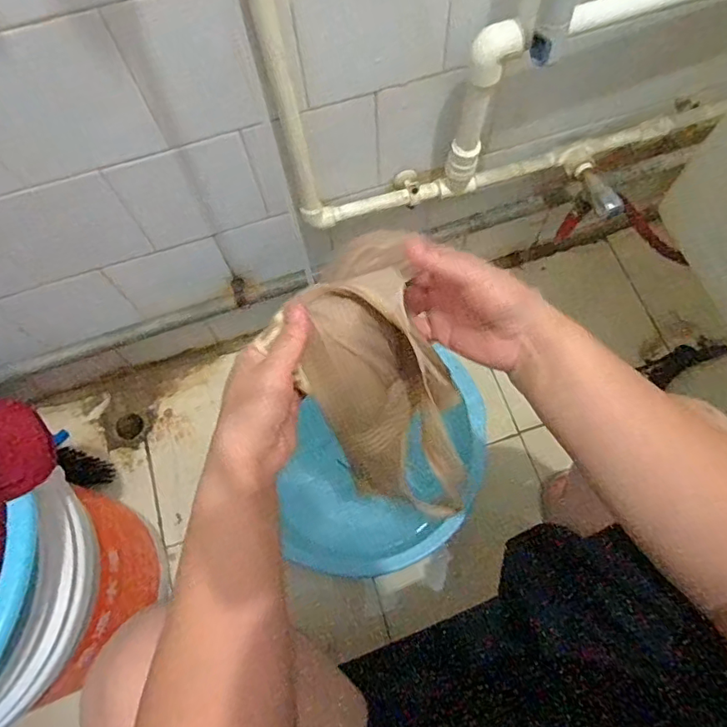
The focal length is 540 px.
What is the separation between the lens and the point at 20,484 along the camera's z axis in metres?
0.452

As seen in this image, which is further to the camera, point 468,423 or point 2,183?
point 468,423

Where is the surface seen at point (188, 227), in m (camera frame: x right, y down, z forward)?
(-0.221, -0.171, 0.681)

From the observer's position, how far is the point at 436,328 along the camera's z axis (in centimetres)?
43.3

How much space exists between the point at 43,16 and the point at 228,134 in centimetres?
18.0

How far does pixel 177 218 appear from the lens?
66.2 cm

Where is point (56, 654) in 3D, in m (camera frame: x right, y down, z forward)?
(-0.301, 0.286, 0.530)

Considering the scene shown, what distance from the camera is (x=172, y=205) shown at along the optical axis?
64.3cm

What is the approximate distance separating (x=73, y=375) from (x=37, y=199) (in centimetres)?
37.6

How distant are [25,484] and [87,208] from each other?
32.3 cm

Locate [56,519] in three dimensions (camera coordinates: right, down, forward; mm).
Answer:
(-305, 155, 538)

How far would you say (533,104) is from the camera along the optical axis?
2.239 feet

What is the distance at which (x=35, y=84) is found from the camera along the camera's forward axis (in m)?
0.464

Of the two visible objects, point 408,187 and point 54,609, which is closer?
point 54,609

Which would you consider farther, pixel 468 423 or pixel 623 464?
pixel 468 423

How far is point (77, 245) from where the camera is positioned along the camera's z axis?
2.177ft

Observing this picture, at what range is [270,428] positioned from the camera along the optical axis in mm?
362

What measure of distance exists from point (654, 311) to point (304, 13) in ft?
2.627

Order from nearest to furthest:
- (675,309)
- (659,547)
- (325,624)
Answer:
1. (659,547)
2. (325,624)
3. (675,309)

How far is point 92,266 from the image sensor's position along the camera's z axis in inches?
27.40

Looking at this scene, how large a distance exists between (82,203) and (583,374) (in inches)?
21.79

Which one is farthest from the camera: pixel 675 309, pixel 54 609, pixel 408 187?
pixel 675 309

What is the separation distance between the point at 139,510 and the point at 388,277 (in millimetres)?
685
